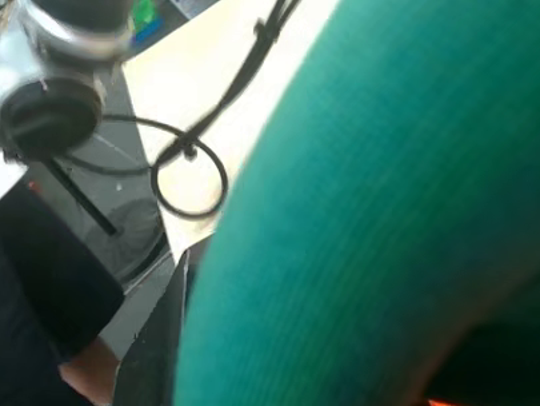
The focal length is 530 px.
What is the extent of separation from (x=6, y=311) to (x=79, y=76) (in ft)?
1.476

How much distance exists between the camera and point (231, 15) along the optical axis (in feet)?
2.503

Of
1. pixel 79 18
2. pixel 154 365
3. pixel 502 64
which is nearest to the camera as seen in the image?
pixel 502 64

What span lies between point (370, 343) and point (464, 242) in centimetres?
1.4

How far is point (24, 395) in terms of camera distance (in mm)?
644

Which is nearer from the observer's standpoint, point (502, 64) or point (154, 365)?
point (502, 64)

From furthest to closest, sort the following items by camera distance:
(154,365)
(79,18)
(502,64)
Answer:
(79,18), (154,365), (502,64)

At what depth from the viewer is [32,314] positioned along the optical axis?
67.8 cm

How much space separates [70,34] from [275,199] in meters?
0.279

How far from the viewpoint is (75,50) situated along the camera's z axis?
0.298m

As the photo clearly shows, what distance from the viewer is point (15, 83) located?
0.999 feet

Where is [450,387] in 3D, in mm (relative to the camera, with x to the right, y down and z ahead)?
(24, 24, 71)

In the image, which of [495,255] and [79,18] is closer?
[495,255]

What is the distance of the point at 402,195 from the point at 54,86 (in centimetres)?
29.9

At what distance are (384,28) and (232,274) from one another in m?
0.029

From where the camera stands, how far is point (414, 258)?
55 mm

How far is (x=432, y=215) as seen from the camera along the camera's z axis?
53 mm

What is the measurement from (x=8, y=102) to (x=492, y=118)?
316 mm

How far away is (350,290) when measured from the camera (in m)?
0.055

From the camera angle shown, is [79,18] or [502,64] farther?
[79,18]

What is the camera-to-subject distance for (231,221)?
0.061m

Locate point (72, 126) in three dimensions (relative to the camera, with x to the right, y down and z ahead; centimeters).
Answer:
(-12.4, -4.8, 32.2)

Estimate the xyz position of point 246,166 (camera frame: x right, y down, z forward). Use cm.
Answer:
(-0.3, -0.4, 6.2)
